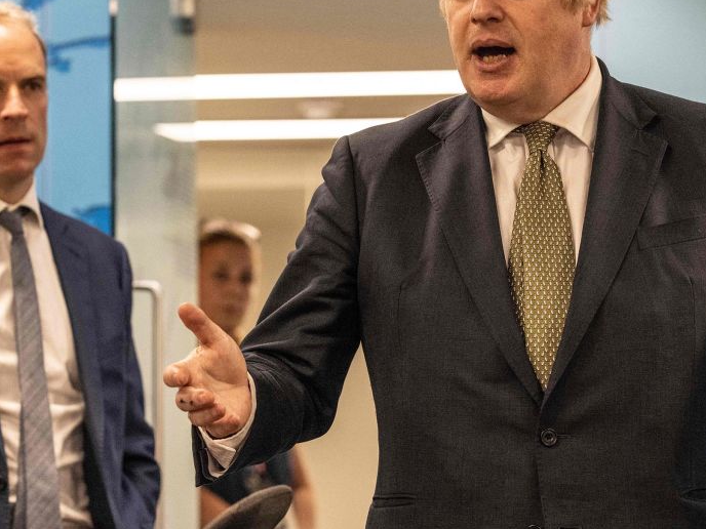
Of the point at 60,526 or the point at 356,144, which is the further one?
the point at 60,526

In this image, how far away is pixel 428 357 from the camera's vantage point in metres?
1.93

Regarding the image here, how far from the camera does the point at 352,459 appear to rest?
491 centimetres

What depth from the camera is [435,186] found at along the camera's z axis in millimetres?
2042

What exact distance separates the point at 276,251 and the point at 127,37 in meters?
0.98

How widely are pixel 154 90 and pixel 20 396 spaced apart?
1.85 meters

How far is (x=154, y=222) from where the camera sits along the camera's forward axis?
466 centimetres

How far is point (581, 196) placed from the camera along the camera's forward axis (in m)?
2.04

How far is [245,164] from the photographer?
16.5ft

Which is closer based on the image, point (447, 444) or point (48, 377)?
point (447, 444)

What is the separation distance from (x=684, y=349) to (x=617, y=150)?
0.29 metres

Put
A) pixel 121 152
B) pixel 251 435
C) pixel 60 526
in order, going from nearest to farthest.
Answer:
1. pixel 251 435
2. pixel 60 526
3. pixel 121 152

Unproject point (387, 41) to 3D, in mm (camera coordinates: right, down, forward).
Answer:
(114, -738, 5065)

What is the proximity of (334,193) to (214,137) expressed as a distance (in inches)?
119

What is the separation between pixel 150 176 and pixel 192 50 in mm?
686

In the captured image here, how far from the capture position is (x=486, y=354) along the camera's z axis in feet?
6.28

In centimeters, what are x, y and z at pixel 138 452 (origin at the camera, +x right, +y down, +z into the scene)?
(-44, 39, 318)

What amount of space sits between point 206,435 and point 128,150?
2.57 meters

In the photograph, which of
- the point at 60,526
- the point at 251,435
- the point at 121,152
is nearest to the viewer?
the point at 251,435

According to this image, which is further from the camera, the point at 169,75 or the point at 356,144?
the point at 169,75

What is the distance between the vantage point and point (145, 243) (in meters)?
4.56

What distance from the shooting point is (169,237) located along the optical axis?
4.81 meters

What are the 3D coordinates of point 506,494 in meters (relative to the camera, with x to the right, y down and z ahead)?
(0.19, 0.28, 1.87)
